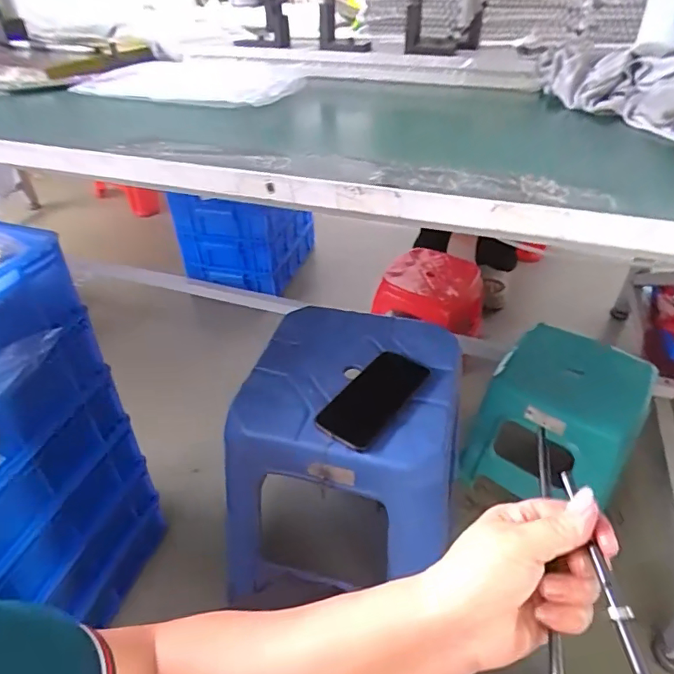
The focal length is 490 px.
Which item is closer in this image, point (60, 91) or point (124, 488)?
point (60, 91)

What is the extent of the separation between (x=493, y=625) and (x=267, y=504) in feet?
2.299

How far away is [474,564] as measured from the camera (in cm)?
29.8

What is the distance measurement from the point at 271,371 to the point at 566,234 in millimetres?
449

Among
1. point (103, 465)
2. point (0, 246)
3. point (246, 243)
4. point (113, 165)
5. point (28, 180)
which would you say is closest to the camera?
point (113, 165)

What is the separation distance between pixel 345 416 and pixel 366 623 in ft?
1.044

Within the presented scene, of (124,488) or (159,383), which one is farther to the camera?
(159,383)

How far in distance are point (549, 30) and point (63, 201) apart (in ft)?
6.917

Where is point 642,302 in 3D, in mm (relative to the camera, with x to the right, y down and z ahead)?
(822, -92, 1319)

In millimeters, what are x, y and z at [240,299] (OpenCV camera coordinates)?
(-255, -98, 1297)

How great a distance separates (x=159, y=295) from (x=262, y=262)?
13.22 inches

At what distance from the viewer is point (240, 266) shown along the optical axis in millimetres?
1466

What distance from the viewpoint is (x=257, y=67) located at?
2.194 feet

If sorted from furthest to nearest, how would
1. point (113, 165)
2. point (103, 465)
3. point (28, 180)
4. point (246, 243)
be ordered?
1. point (28, 180)
2. point (246, 243)
3. point (103, 465)
4. point (113, 165)

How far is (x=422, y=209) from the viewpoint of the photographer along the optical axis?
1.081 feet

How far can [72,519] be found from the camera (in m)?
0.698

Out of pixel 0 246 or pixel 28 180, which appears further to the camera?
pixel 28 180

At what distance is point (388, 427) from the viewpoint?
1.935 ft

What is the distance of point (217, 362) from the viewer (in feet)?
5.043

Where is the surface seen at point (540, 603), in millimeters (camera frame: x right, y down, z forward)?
(123, 162, 298)

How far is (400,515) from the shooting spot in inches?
23.19

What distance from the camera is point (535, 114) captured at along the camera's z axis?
20.94 inches

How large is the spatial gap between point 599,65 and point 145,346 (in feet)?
4.534
